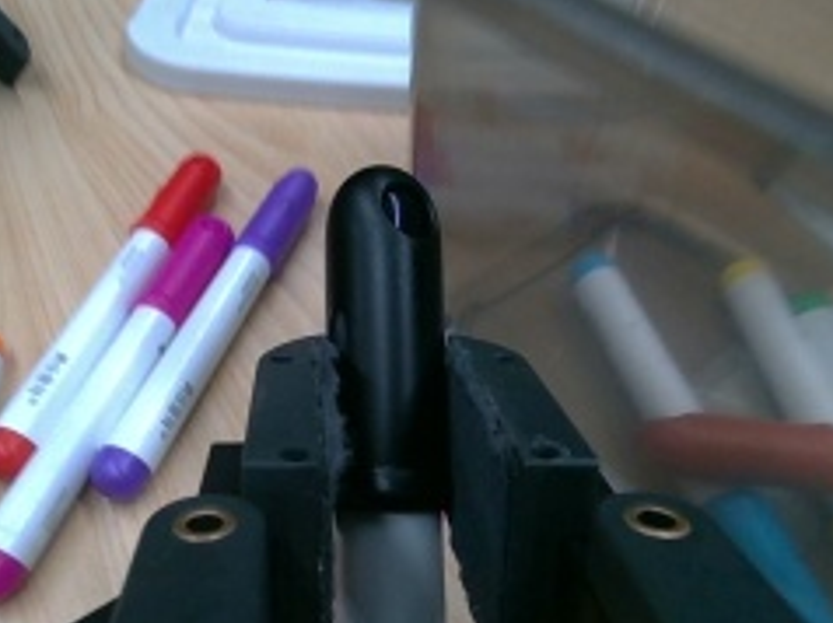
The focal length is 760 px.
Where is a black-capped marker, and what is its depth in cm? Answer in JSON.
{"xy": [386, 309], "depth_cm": 10.7}
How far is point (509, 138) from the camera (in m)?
0.16
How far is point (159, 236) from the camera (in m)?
0.25
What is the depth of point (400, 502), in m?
0.10
